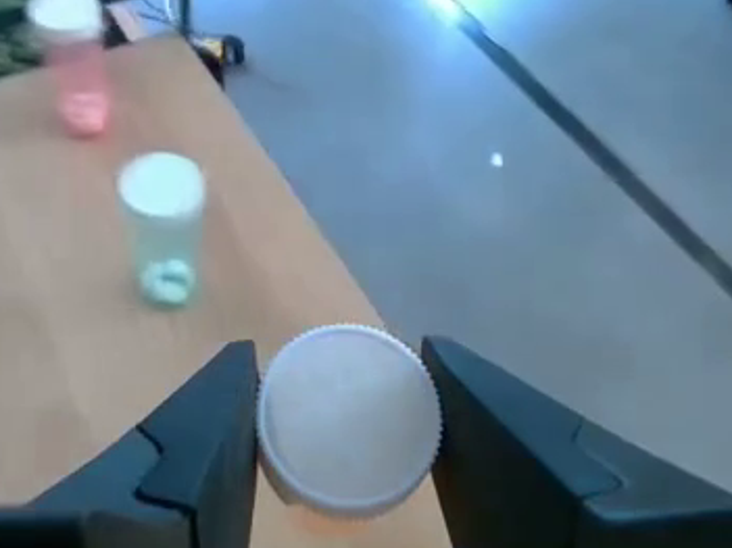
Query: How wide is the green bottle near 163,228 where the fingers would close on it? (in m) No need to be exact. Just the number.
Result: 0.02
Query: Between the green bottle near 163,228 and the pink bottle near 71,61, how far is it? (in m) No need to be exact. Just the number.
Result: 0.10
